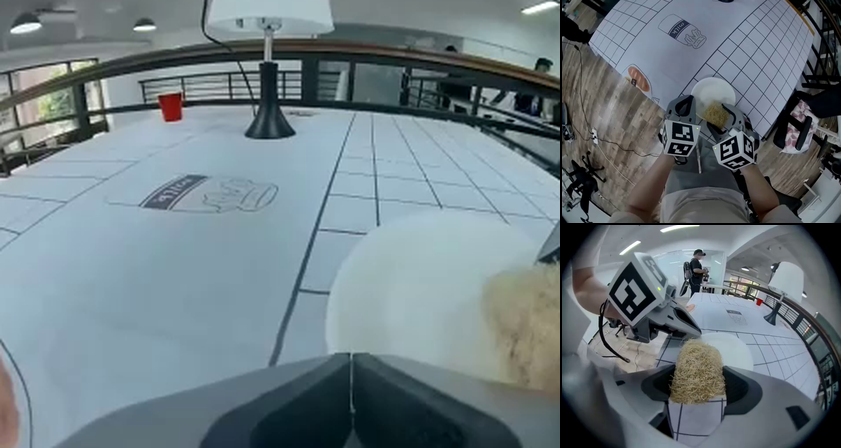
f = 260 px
How much farther off is the white lamp located at 268,7 than the spot at 288,330?
(A) 20.2 cm
(B) 41.5 cm
(A) 20.2 cm
How much farther off is the red cup located at 169,104 than the spot at 235,263?
(A) 29.1 cm
(B) 49.6 cm
(B) 49.6 cm
How much farther off is the spot at 456,38 than the spot at 552,376?
(A) 617.3 cm
(B) 405.2 cm
(B) 405.2 cm
